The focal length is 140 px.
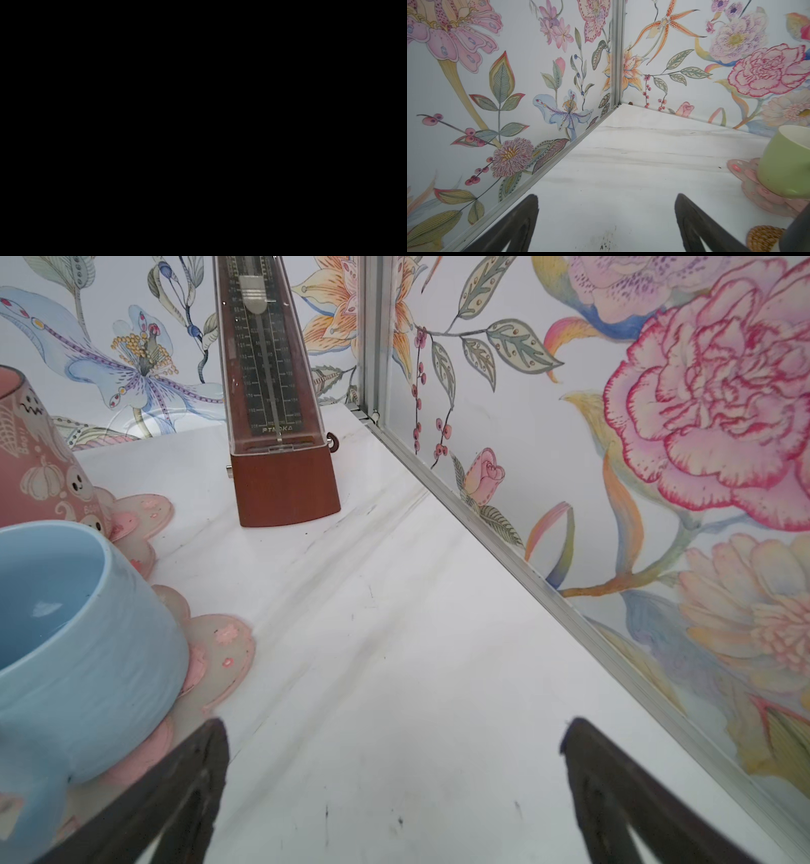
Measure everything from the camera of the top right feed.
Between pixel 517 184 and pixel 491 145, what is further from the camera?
pixel 517 184

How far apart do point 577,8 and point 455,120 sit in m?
0.34

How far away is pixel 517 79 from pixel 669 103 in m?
0.50

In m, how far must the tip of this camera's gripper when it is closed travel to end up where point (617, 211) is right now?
0.17

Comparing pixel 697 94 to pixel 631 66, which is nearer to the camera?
pixel 697 94

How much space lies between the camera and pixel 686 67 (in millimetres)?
478

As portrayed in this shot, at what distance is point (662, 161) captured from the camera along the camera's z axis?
33.3cm

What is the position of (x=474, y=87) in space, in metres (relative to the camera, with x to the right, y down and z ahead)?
(-0.215, -0.054, 0.230)

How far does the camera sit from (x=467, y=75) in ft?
0.72

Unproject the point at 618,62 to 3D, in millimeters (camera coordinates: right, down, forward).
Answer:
(50, -225, 565)

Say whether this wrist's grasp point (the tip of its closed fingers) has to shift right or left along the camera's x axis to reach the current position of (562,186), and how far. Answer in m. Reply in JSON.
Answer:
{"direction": "left", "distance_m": 0.087}

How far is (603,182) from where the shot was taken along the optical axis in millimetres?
289

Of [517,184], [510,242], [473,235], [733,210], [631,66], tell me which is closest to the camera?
[510,242]

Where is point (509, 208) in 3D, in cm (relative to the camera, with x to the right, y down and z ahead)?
(-17.1, 14.1, 24.9)

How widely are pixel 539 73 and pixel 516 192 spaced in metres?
0.26

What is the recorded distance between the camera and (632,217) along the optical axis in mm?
233

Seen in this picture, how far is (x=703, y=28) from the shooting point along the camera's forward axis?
0.42 m

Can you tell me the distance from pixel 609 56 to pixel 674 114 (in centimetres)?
33.2

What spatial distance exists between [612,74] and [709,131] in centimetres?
39.0

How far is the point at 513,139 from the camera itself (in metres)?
0.30

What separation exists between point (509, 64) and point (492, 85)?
0.05 m

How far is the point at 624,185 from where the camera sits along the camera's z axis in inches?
11.11

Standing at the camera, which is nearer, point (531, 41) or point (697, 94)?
point (531, 41)

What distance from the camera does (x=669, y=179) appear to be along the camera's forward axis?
0.963 ft

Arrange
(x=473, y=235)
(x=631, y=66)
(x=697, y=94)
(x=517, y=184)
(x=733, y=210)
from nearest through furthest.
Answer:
(x=733, y=210) → (x=473, y=235) → (x=517, y=184) → (x=697, y=94) → (x=631, y=66)

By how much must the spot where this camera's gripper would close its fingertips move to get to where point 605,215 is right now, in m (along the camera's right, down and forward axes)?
(-0.001, 0.094, 0.143)

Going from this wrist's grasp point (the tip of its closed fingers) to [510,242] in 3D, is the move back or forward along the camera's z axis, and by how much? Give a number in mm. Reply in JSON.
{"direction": "back", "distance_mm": 22}
